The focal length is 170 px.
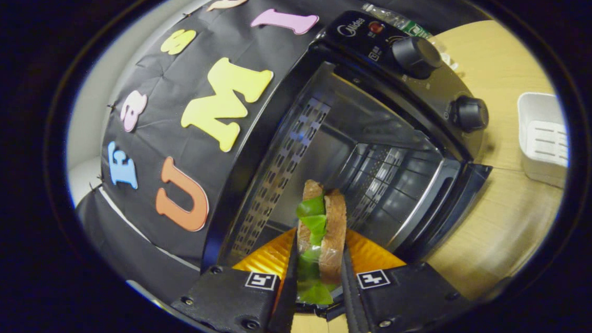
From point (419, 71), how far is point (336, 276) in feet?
0.533

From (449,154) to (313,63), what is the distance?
138 mm

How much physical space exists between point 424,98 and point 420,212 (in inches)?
4.67

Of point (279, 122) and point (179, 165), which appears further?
point (179, 165)

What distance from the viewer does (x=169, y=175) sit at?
54.6 centimetres

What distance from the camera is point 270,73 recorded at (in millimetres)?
520

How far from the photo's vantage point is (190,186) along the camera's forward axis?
0.556 meters

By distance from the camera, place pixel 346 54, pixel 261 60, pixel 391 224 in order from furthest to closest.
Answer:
pixel 261 60, pixel 391 224, pixel 346 54

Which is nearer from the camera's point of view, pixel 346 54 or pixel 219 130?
pixel 346 54

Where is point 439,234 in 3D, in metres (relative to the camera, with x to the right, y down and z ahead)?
(0.125, 0.072, 0.098)

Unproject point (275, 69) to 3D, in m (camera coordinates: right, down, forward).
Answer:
(-0.084, -0.394, 0.517)

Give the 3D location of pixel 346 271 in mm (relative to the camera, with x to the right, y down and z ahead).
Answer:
(26, 66, 73)

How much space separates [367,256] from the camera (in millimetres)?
84

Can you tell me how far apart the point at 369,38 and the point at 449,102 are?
0.080 meters

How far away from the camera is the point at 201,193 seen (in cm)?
56.4

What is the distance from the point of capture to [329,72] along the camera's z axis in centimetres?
9.3

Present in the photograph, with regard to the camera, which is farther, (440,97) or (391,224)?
(391,224)

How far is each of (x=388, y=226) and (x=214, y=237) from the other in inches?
7.02

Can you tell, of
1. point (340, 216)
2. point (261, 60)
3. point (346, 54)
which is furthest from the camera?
point (261, 60)

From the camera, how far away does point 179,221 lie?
1.843 ft

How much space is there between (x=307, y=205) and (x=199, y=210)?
618mm

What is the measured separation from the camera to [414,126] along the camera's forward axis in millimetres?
104

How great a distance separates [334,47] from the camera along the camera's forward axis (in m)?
0.075
